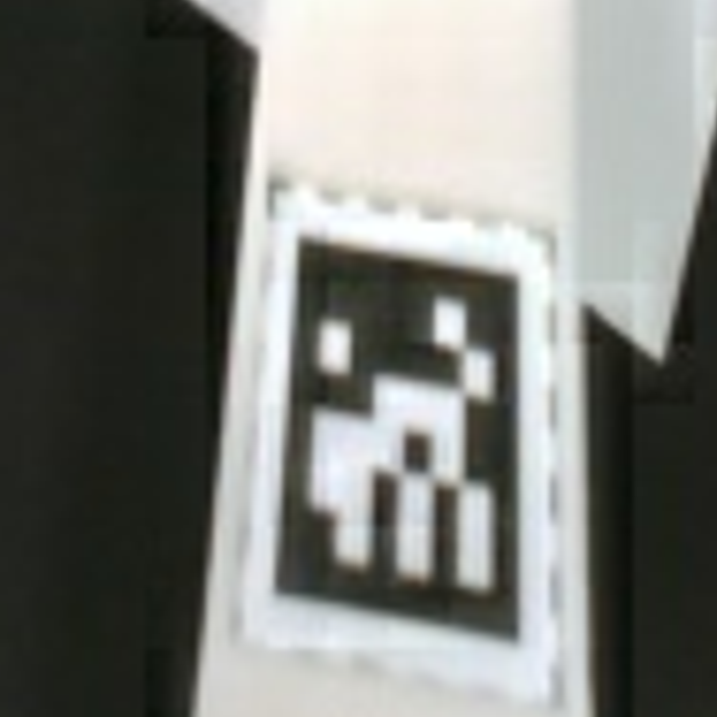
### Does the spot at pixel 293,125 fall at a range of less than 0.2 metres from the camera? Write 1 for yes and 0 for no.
1

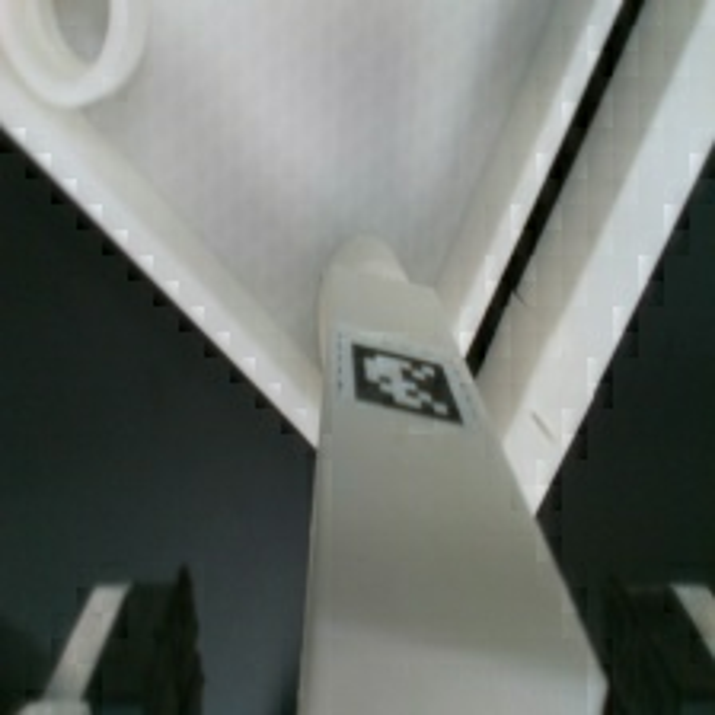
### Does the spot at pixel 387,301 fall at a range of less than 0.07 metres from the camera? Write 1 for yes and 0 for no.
0

